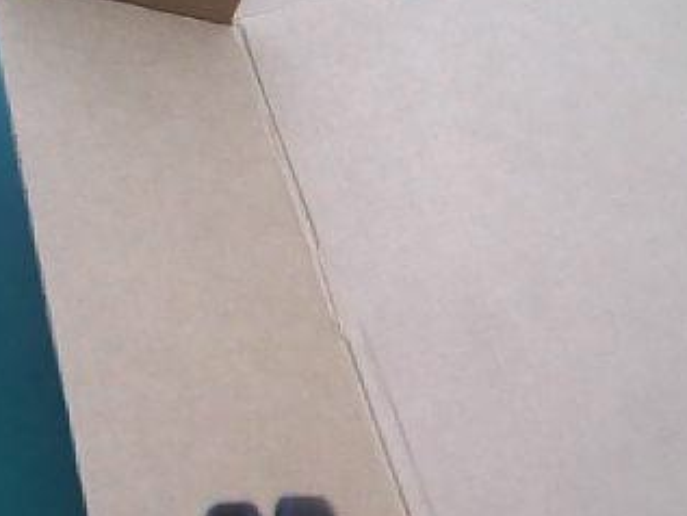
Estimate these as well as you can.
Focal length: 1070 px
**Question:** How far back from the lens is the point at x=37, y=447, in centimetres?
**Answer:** 34.0

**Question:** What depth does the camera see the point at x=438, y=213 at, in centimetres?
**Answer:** 37.9

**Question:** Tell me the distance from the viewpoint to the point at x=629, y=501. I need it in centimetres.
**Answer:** 32.9

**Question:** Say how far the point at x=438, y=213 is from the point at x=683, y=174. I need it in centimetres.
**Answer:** 8.5

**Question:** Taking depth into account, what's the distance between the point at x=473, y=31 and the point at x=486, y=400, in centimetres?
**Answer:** 15.0

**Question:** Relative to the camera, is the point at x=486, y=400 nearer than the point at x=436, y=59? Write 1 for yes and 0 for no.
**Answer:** 1

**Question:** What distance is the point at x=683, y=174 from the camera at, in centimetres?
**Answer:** 38.5

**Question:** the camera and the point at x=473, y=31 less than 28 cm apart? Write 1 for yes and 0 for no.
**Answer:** 0

